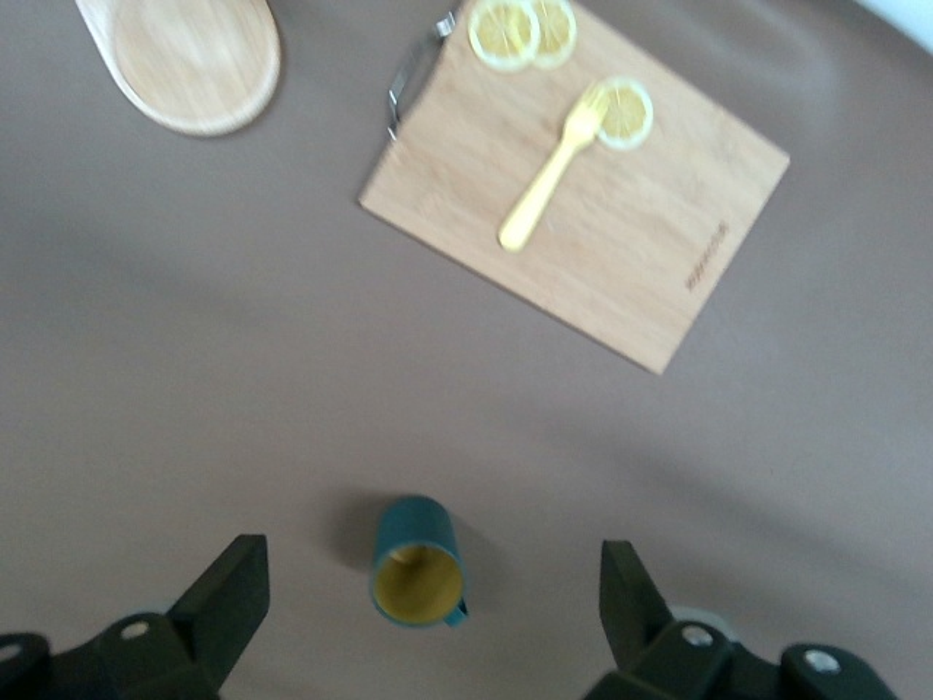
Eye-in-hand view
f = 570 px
Query: Tell me whether the wooden cutting board @ (643, 226) is left or right of the end effector.
Result: right
Query: Is the fingertip distance to the cup @ (419, 576) shorter than 19 centimeters? Yes or no?
Result: No
Query: Would the gripper still be short of the wooden cutting board @ (643, 226) after advancing 20 centimeters in the direction it points? Yes or no?
Result: Yes
